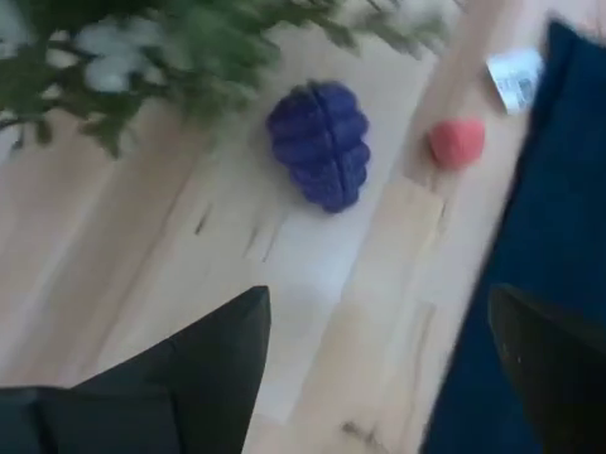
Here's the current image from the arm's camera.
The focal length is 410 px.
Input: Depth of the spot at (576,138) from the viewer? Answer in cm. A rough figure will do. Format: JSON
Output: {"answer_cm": 26}
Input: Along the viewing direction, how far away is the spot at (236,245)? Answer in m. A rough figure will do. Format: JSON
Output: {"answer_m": 0.22}
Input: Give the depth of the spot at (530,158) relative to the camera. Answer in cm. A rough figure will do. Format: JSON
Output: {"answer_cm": 25}
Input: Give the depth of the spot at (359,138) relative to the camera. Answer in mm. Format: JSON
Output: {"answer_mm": 206}
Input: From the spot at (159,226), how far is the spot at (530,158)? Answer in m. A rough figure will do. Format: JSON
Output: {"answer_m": 0.22}
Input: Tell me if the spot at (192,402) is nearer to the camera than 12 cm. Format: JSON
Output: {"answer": true}
